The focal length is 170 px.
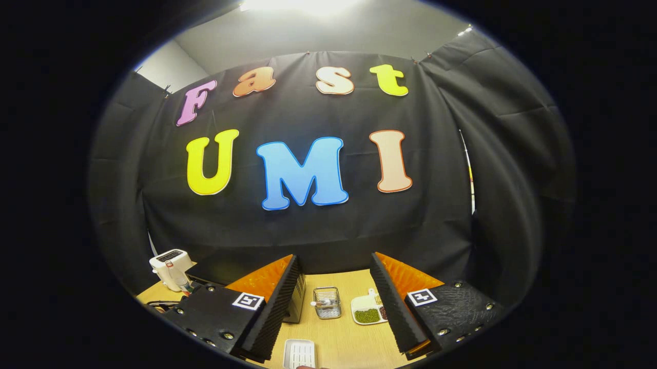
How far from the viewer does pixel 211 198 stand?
58.9 cm

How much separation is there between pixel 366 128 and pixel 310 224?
498 millimetres

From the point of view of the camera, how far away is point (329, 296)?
1.264 feet

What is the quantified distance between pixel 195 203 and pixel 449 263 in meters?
1.291

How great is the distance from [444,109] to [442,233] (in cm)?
70.2

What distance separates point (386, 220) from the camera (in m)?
0.629

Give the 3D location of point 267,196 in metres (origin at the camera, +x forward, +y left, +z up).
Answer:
(0.610, 0.242, -0.035)

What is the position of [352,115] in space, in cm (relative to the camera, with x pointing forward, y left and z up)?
(62.8, -9.6, 34.9)

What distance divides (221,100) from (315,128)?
0.551 meters

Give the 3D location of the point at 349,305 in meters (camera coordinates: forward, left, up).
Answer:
(0.386, -0.063, -0.420)

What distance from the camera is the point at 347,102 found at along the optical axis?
628mm

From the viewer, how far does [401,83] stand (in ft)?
2.106

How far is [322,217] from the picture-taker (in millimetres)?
620

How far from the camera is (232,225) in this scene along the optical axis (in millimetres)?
597

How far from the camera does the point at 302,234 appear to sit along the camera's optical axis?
24.28 inches

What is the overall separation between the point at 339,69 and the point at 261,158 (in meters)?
0.643

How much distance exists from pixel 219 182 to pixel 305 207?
0.398m

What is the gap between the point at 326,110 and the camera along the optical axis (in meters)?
0.621
